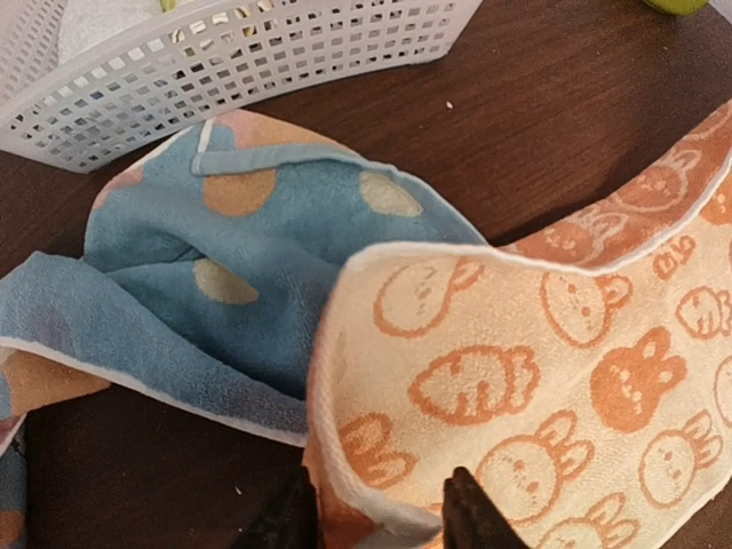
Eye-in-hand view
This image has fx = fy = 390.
<question>how far up or down should you move the gripper, in its own frame, to line up on the light blue spotted towel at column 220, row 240? In centimeters, please.</question>
<answer>3.7 up</answer>
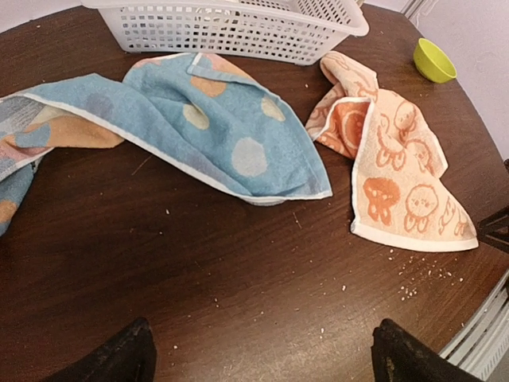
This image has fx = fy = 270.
<question>how far up or down should you move the gripper, in its own frame, to line up on the light blue spotted towel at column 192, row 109? In centimeters, please.</question>
<answer>6.3 up</answer>
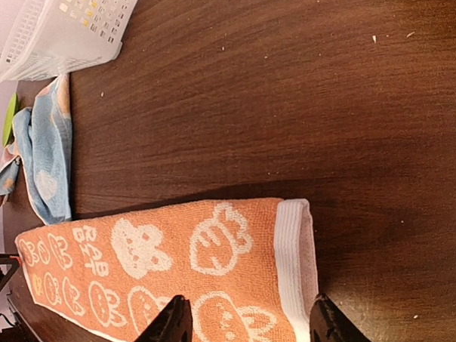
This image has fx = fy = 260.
<question>how far up or down should you move the gripper, in its own frame, to line up on the light blue spotted towel at column 42, row 128? In centimeters, please.</question>
<answer>2.6 up</answer>
